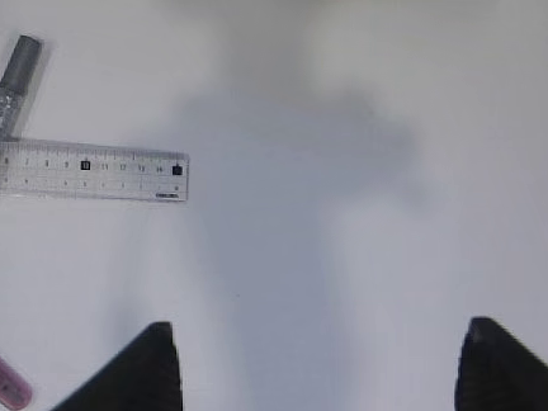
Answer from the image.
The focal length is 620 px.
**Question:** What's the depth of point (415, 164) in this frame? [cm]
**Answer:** Looking through the camera, point (415, 164) is about 39.2 cm away.

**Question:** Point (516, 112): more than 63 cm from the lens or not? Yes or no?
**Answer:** no

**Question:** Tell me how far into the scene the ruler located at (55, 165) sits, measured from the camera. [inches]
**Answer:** Seen from the camera, the ruler located at (55, 165) lies at a depth of 14.4 in.

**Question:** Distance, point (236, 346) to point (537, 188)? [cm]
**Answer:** As the crow flies, point (236, 346) to point (537, 188) is 21.8 cm.

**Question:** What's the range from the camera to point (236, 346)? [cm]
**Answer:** Point (236, 346) has a depth from the camera of 37.0 cm.

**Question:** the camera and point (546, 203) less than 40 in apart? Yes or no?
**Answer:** yes

